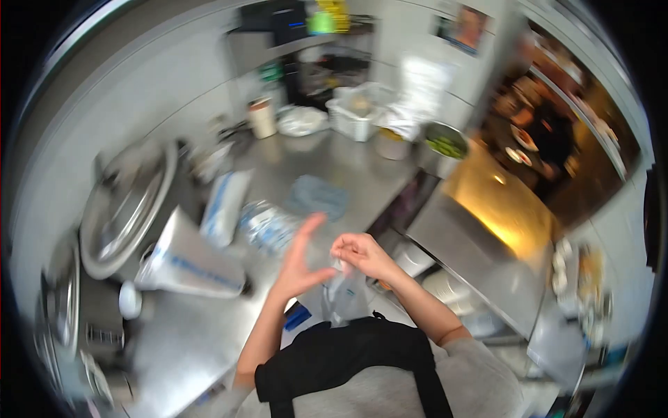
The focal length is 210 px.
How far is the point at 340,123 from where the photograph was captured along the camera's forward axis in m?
0.723

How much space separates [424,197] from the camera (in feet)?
3.138

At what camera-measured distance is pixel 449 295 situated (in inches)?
25.77

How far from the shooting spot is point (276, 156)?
2.848ft

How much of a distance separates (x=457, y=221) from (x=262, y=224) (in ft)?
2.122

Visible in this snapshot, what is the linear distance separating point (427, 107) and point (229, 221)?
0.701m

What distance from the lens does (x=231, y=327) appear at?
1.532 feet

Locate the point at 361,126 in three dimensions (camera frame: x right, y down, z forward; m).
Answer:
(0.092, -0.314, 0.692)

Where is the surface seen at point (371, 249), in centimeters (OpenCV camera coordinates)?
(5.9, 5.1, 33.5)

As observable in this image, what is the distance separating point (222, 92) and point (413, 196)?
89.5 cm

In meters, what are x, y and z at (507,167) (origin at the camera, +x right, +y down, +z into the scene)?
(0.776, -0.221, 0.706)

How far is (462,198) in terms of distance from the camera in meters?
0.615

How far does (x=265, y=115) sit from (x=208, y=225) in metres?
0.464

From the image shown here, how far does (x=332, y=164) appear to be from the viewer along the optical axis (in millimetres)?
840

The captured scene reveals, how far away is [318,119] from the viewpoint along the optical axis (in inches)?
28.70

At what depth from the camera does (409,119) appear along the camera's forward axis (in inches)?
22.86

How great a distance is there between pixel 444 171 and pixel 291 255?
1.976 ft
